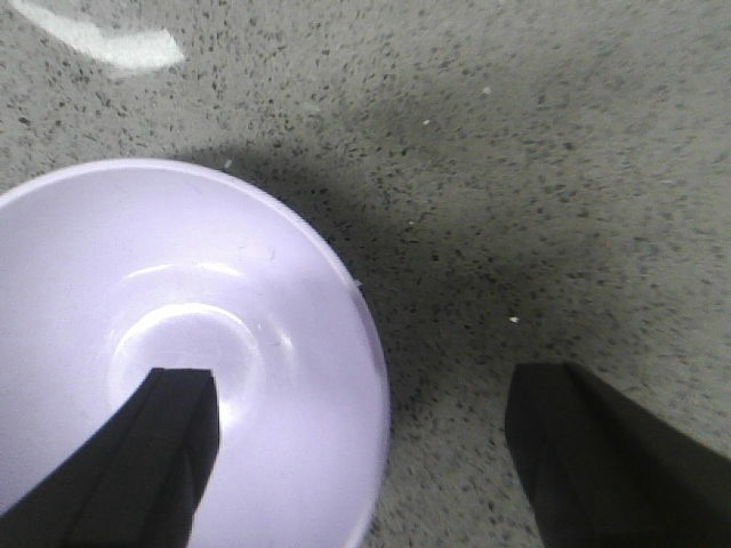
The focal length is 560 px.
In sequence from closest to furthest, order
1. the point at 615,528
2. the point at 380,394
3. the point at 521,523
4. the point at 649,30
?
1. the point at 615,528
2. the point at 380,394
3. the point at 521,523
4. the point at 649,30

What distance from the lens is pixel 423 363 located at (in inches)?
8.26

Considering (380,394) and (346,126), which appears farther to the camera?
(346,126)

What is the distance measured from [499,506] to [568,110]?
0.151 metres

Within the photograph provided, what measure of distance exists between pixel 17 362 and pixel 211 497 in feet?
0.241

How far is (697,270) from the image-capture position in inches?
8.54

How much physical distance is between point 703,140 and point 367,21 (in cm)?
13.8

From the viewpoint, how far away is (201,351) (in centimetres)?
19.6

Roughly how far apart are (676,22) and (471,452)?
186 mm

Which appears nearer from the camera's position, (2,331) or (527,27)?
(2,331)

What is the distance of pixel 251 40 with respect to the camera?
0.218m

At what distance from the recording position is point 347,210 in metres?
0.213

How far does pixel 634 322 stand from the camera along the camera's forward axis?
0.214 meters

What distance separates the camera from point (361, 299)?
155mm

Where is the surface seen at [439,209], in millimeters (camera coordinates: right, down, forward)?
(27, -18, 215)

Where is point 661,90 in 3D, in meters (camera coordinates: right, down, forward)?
(0.114, -0.065, 0.223)

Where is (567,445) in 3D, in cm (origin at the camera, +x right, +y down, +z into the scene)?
(3.0, 2.9, 8.7)

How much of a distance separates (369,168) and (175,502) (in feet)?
0.500

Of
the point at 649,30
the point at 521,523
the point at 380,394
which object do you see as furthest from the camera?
the point at 649,30

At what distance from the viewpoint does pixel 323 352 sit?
0.179 metres

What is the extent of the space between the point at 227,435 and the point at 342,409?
0.052 meters

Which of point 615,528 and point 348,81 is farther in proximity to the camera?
point 348,81

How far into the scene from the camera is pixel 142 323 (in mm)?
195
